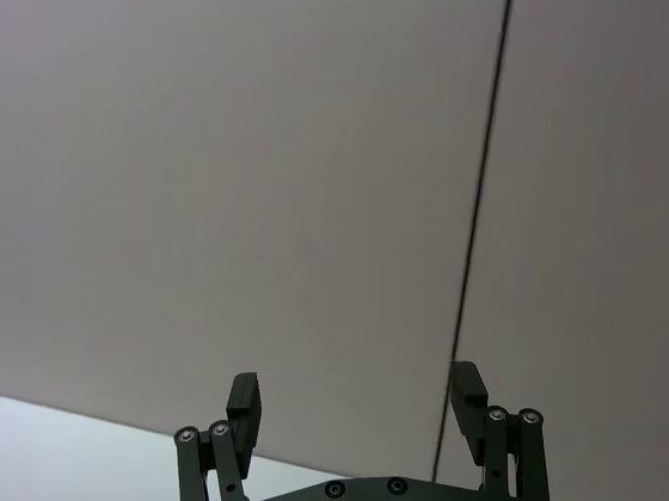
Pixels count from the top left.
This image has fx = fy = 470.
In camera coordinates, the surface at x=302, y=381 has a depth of 48.4 cm.
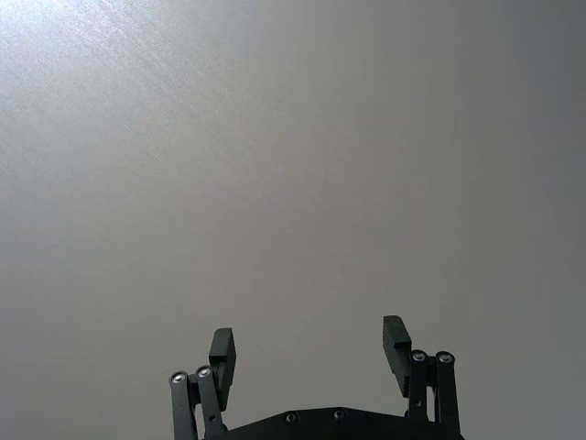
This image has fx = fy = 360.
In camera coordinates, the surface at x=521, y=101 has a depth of 36.3 cm.
